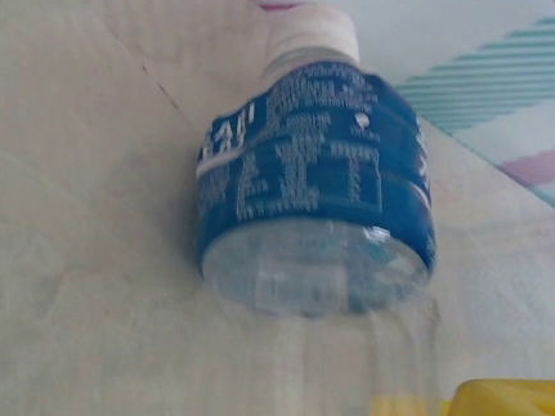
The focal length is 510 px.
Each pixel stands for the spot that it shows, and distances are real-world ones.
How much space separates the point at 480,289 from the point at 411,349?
98 mm

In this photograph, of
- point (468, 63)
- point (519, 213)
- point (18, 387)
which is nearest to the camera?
point (18, 387)

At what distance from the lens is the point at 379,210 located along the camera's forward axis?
0.377ft

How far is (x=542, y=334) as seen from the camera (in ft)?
1.25

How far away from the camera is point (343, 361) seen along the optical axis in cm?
19.3

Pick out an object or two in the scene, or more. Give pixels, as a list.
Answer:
- white cap (313, 31)

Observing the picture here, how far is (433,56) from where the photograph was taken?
0.858ft

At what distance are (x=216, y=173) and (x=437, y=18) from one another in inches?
6.06

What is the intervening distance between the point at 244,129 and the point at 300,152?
0.064ft

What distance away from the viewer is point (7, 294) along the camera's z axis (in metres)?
0.10

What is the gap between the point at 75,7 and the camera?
13.4 cm

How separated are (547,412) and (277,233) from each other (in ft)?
0.20

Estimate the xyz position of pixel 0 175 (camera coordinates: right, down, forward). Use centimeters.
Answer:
(-6.3, -0.7, 10.9)

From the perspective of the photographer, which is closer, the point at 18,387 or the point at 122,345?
the point at 18,387

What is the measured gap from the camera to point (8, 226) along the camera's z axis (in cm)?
10.8

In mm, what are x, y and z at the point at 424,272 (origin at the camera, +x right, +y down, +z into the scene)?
(35, 15, 125)

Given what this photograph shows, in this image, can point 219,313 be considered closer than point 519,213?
Yes

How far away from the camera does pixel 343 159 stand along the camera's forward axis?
0.382 ft
